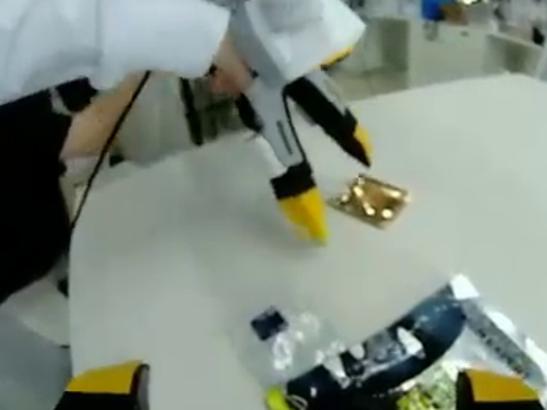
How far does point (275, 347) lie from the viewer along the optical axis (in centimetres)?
20.0

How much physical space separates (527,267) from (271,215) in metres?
0.238

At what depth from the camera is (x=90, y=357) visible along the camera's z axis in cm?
20.4

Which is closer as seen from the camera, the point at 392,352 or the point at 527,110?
the point at 392,352

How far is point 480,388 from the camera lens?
0.258 feet

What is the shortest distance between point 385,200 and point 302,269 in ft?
0.393

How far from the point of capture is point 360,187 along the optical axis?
33.8cm

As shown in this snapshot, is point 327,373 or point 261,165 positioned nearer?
point 327,373

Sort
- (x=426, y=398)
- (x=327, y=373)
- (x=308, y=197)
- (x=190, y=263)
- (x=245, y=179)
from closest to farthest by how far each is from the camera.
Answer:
1. (x=426, y=398)
2. (x=327, y=373)
3. (x=308, y=197)
4. (x=190, y=263)
5. (x=245, y=179)

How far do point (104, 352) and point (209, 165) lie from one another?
0.272 m

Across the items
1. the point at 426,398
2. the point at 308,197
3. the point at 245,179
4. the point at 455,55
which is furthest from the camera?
the point at 455,55

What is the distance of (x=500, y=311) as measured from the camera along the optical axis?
188 mm

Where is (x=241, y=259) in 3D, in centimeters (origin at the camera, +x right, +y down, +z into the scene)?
(-2.7, 4.6, 27.4)

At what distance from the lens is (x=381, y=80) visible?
123.53 inches

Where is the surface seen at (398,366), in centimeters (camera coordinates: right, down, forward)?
(7.2, 9.6, 17.0)

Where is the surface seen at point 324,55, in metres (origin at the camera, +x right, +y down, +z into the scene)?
(0.032, -0.098, 0.201)

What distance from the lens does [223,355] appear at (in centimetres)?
20.0

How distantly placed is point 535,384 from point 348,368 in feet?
0.404

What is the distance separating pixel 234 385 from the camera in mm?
181

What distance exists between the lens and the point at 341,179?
0.356 metres

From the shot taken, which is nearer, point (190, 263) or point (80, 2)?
point (80, 2)

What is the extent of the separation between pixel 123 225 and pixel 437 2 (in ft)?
9.696

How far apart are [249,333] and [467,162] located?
1.063 ft
